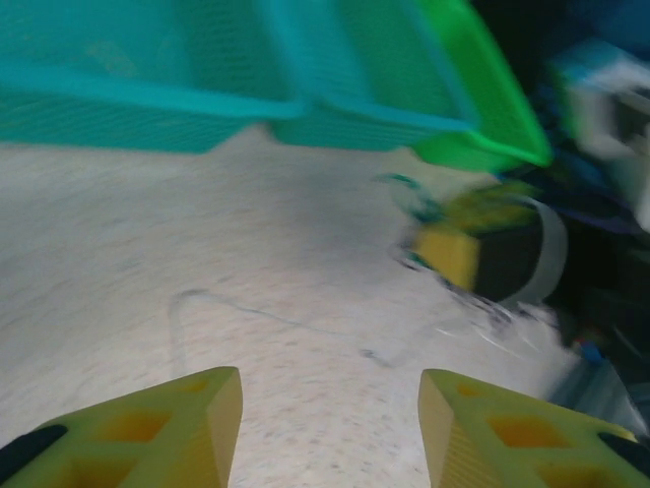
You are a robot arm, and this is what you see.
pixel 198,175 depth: 13.3 in
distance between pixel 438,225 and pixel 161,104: 6.6 in
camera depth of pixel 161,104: 8.6 in
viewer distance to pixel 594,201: 7.6 in
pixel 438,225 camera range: 8.7 in
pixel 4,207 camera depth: 9.6 in
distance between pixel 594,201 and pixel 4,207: 13.2 in
